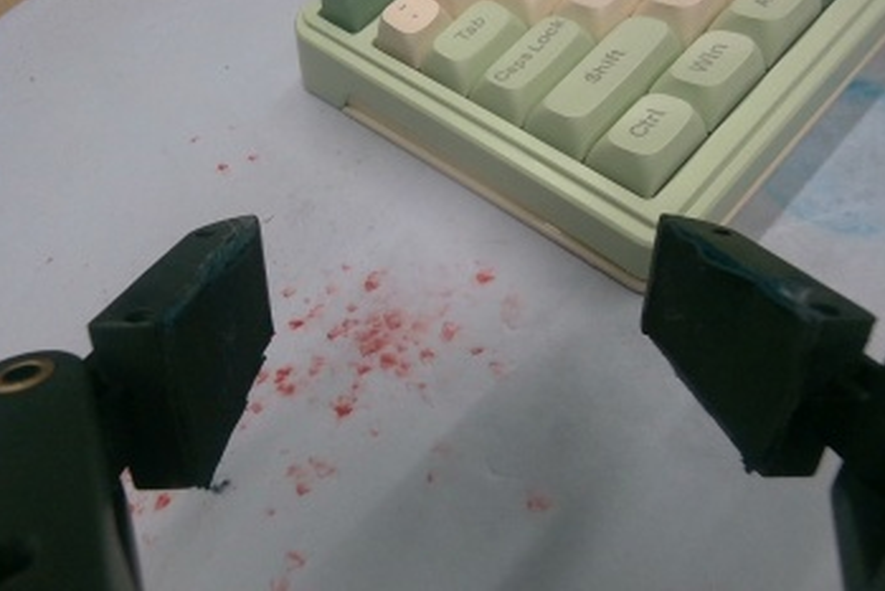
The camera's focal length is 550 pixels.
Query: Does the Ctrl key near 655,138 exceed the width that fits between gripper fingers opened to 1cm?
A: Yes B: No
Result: A
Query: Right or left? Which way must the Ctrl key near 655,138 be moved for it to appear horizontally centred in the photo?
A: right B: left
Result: B
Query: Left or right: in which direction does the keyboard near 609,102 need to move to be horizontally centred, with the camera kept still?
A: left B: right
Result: A
